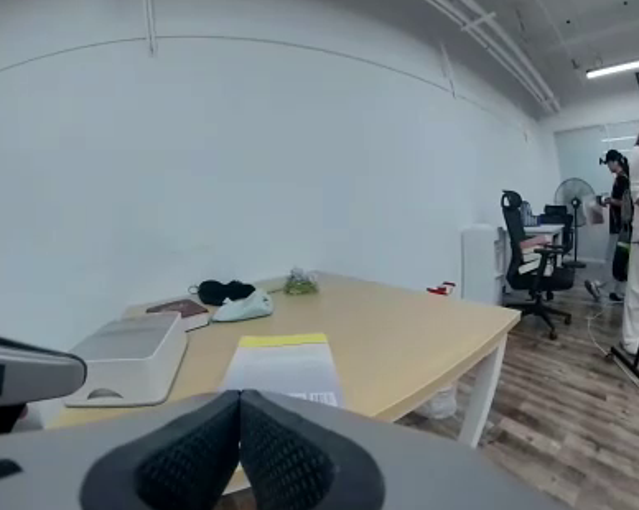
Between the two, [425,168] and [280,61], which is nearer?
[280,61]

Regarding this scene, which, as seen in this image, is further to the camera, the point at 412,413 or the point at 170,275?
the point at 412,413

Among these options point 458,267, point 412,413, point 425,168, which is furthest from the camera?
point 458,267

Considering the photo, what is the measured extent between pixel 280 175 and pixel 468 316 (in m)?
1.065

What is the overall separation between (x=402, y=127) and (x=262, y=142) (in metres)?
1.146

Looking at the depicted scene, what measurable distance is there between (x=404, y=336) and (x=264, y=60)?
1542 millimetres

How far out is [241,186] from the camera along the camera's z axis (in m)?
1.179

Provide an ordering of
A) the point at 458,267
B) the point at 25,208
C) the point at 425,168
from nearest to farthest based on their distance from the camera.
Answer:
the point at 25,208 < the point at 425,168 < the point at 458,267

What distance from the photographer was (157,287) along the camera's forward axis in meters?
0.970

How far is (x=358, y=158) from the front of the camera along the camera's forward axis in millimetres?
1579

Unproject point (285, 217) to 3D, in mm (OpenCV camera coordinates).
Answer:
(-174, -199, 1319)

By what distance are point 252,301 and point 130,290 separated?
0.689 metres

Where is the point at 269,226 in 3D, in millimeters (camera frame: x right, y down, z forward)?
(-254, -152, 1270)

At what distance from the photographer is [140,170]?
0.910m

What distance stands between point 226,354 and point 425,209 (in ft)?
6.190

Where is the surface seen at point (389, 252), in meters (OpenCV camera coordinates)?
(0.479, -0.019, 1.750)

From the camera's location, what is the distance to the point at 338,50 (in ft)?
4.967

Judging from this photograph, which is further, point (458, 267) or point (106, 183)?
point (458, 267)

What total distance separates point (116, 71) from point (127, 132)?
366 millimetres

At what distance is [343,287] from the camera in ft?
3.305

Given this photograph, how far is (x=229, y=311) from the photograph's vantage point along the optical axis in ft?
2.286

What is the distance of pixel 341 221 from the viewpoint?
1520 mm

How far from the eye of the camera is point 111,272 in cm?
84.8
